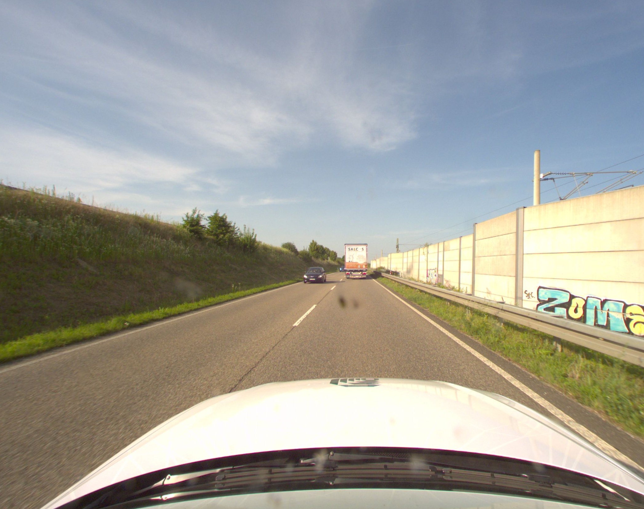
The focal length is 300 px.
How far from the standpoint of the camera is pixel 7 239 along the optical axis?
37.0ft

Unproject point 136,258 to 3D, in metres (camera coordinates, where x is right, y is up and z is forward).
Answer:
(-9.22, -0.26, 16.09)

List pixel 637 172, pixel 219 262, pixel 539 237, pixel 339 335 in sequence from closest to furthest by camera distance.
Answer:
pixel 339 335 → pixel 539 237 → pixel 637 172 → pixel 219 262

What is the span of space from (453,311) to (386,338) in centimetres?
407

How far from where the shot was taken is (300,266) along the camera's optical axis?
5505 centimetres

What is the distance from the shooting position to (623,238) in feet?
29.2

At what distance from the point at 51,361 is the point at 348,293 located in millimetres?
12499

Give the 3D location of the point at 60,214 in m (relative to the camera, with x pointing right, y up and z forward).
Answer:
(-12.20, 1.83, 15.49)

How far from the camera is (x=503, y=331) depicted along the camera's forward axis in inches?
244

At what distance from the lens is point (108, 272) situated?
534 inches

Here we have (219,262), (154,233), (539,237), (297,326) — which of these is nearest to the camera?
(297,326)

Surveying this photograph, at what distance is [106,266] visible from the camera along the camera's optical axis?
14.0 metres

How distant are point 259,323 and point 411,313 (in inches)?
180

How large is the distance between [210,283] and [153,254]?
345 centimetres

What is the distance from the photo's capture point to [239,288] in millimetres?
19244

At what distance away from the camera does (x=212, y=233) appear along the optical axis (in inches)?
1148

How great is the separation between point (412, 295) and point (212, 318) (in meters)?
8.28

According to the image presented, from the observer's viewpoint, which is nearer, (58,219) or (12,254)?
(12,254)

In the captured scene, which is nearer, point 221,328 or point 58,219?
point 221,328

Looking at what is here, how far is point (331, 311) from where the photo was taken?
9917 mm

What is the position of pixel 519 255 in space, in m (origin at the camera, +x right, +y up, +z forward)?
(8.83, -0.07, 12.52)

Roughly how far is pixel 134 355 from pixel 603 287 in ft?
44.1

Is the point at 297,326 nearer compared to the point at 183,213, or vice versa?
the point at 297,326
